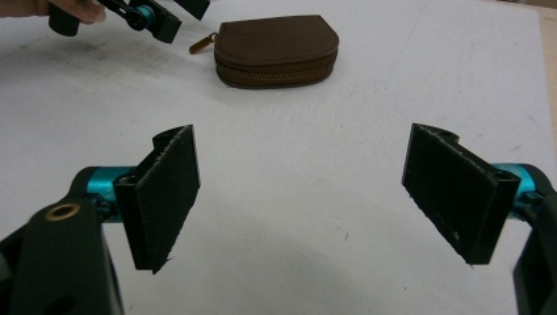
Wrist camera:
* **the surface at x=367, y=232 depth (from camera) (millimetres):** 152
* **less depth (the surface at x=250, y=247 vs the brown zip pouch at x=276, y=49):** surface at x=250, y=247
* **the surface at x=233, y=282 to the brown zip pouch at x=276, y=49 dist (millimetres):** 177
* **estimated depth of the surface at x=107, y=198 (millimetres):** 76
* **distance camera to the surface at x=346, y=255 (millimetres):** 144
